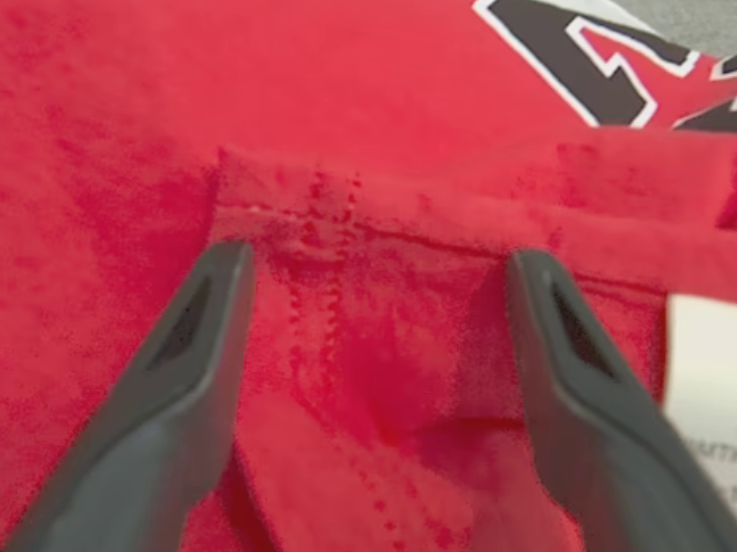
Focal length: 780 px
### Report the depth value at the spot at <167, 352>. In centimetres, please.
9

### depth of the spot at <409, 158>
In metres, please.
0.12

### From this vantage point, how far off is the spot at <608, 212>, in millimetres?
119

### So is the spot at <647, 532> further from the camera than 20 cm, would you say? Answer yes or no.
no

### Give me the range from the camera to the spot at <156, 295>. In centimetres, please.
10

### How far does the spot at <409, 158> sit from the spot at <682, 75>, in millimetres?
84

